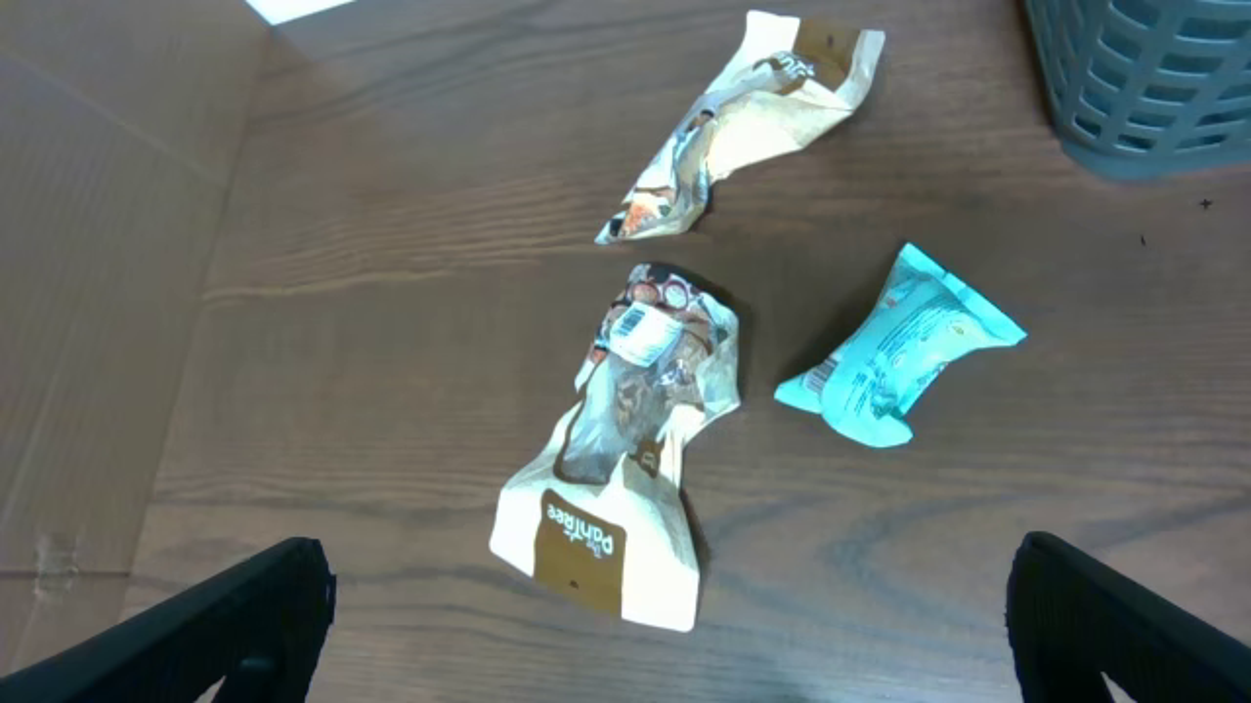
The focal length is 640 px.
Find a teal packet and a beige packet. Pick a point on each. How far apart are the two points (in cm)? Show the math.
Teal packet: at (931, 321), depth ~ 34.8 cm
Beige packet: at (593, 530), depth ~ 37.7 cm
Gap across the image ~ 22.4 cm
Depth gap = 37.7 - 34.8 = 2.9 cm
Total distance = sqrt(gap across the image**2 + depth gap**2) = sqrt(22.4**2 + 2.9**2) = 22.6 cm
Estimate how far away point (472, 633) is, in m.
0.426
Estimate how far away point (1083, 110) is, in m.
0.341
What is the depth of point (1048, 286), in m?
0.374
